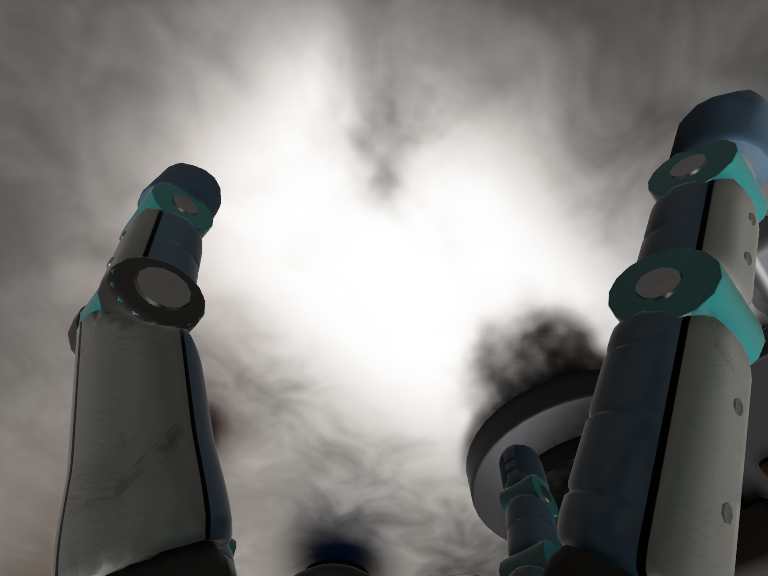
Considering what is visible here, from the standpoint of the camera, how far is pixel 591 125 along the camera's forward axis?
195 millimetres

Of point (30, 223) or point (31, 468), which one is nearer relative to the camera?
point (30, 223)

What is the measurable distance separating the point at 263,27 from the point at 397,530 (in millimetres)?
401

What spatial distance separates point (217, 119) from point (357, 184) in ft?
0.26

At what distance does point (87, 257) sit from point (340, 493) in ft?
0.87

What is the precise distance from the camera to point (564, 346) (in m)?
0.26

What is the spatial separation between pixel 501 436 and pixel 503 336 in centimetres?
7.4

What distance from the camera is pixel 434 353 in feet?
0.86

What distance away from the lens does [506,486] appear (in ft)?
0.44

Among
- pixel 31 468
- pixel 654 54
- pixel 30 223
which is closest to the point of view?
pixel 654 54

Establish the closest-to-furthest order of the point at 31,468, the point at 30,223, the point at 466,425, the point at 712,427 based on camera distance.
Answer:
the point at 712,427 < the point at 30,223 < the point at 466,425 < the point at 31,468

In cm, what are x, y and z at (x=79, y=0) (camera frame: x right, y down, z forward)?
(-14.0, -13.2, 17.2)

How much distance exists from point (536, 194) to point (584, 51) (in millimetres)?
69

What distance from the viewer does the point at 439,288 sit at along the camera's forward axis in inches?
9.38

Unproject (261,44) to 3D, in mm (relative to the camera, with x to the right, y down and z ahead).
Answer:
(-59, -117, 180)

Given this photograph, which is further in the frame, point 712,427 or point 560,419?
point 560,419

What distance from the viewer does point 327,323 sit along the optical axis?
25.1 centimetres

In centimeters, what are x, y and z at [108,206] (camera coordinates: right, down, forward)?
(-15.9, -4.7, 21.6)

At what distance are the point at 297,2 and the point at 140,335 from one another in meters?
0.18

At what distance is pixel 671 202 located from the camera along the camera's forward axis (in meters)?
0.06

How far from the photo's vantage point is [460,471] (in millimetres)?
317

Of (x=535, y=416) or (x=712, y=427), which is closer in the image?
(x=712, y=427)

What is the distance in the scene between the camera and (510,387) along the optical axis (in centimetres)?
27.5
